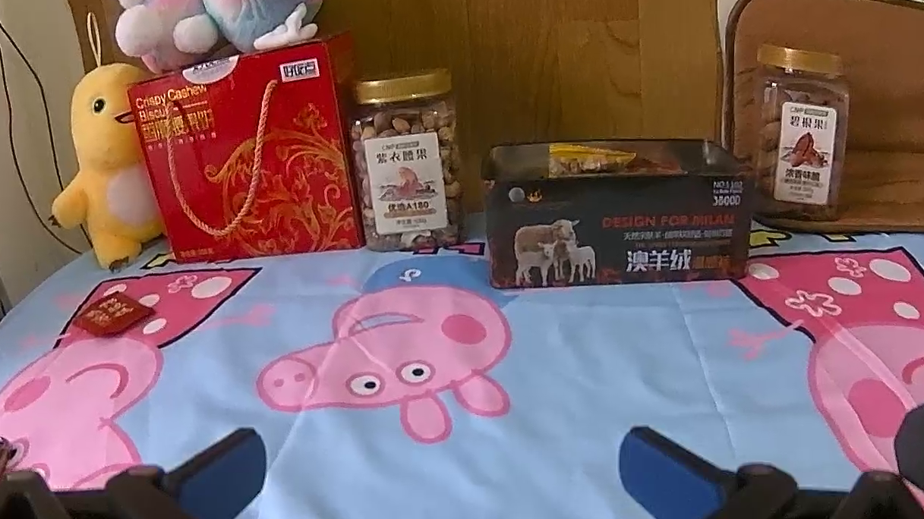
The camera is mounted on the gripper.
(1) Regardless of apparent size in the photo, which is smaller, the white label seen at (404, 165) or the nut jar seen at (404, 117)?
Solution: The white label
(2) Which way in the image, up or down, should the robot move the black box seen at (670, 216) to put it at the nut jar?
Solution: Up
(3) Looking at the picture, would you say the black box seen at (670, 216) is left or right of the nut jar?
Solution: Right
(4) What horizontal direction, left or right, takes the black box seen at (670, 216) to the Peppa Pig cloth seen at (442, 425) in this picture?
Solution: Left
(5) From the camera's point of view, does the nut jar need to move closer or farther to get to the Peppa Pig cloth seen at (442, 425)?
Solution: Closer
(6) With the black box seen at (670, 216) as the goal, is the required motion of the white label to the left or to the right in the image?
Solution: Right
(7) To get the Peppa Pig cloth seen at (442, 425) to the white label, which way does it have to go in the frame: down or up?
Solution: Up
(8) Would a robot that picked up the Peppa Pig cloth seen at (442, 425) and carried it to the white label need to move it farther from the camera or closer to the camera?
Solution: Farther
